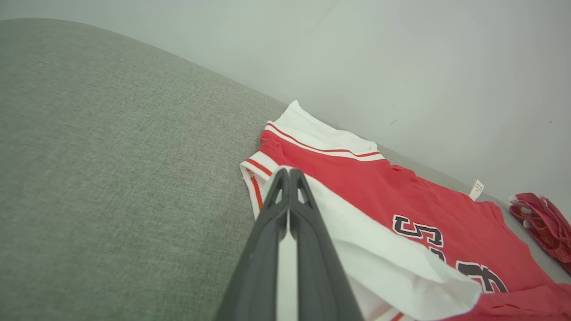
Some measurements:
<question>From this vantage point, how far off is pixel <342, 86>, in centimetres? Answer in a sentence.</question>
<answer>In camera coordinates, pixel <342, 86> has a depth of 44.1 centimetres.</answer>
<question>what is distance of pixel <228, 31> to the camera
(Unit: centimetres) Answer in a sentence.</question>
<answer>The depth of pixel <228, 31> is 37.6 centimetres.</answer>
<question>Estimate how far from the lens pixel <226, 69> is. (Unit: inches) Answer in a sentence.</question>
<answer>Relative to the camera, pixel <226, 69> sits at a depth of 16.4 inches.</answer>
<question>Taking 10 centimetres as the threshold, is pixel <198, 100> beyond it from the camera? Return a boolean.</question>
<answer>True</answer>
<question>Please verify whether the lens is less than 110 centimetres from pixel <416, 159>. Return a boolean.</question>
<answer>True</answer>
